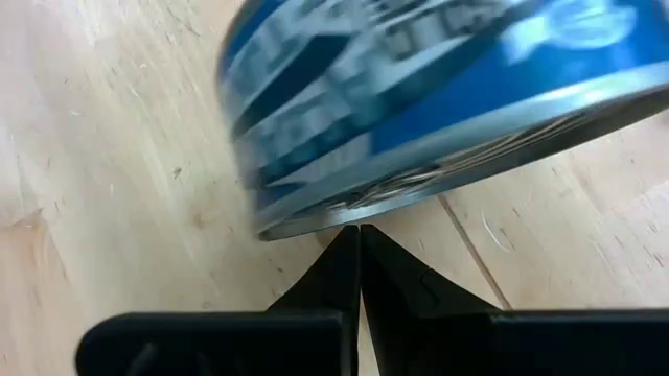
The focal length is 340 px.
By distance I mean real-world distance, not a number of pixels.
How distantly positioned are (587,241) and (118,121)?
173 millimetres

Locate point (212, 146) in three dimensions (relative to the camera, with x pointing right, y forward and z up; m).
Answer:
(-0.044, 0.125, 0.014)

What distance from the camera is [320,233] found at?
4.68 inches

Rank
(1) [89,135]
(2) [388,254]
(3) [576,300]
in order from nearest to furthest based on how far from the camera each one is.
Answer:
1. (2) [388,254]
2. (3) [576,300]
3. (1) [89,135]

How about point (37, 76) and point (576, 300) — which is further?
point (37, 76)

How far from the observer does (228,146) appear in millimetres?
125

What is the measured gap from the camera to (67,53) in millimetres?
135

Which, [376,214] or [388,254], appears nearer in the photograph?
[388,254]

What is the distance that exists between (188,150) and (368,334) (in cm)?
9.2

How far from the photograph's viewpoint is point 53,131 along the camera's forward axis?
5.17 inches

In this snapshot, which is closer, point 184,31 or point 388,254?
point 388,254

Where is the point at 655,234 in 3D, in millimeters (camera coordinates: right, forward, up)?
(105, 110, -16)

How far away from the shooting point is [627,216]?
0.111 m

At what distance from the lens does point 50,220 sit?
0.127m

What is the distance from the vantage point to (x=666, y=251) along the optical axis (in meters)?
0.109

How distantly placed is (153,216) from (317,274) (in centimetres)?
8.2

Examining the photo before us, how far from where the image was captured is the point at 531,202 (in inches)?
4.49

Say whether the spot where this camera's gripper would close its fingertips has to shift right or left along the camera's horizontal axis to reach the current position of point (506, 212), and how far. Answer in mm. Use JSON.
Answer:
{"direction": "right", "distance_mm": 48}

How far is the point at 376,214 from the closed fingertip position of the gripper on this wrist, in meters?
0.011

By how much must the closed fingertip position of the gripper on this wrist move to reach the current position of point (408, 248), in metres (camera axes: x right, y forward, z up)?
(0.015, 0.007, -0.003)

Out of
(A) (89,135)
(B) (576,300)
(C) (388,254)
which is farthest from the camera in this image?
(A) (89,135)

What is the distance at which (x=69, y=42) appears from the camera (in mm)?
135

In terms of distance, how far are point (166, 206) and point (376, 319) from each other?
3.39 inches

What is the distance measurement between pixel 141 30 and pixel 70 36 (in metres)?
0.030

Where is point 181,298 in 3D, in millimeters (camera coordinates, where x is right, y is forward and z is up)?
(-54, 120, -40)

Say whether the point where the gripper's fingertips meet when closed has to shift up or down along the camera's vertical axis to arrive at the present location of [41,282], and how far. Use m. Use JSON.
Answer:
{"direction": "down", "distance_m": 0.018}

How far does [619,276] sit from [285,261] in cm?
11.0
